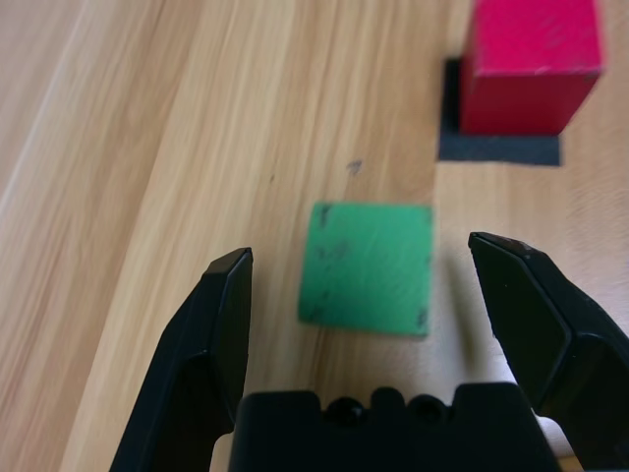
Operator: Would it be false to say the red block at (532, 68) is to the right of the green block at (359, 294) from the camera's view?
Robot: no
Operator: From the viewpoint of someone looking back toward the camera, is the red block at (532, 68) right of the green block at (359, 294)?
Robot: no
